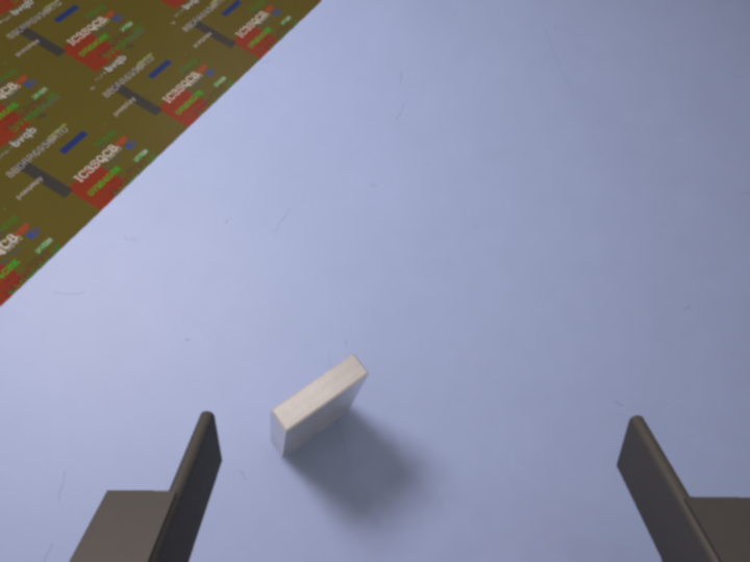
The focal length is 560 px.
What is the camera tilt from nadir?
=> about 27°
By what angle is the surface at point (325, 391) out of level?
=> about 0°
